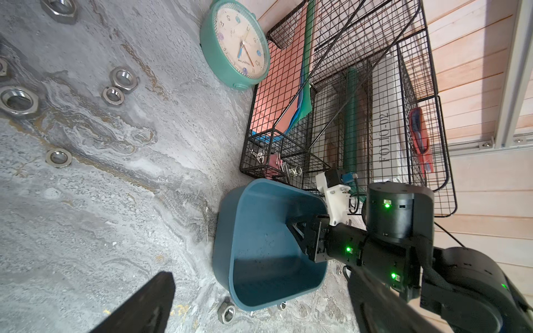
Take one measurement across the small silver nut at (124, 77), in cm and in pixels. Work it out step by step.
Physical size ≈ 2.5 cm
Edges: (118, 87), (130, 69)
Apparent size = √((130 - 118)² + (87 - 69)²) = 22 px
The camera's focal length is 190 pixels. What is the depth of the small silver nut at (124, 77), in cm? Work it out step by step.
Distance = focal length · physical size / apparent size = 190 · 2.5 / 22 = 21.6 cm
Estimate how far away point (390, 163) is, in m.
0.32
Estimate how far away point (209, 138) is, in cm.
28.9
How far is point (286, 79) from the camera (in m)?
0.30
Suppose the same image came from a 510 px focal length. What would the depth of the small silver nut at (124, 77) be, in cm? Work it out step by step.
Distance = focal length · physical size / apparent size = 510 · 2.5 / 22 = 58.0 cm
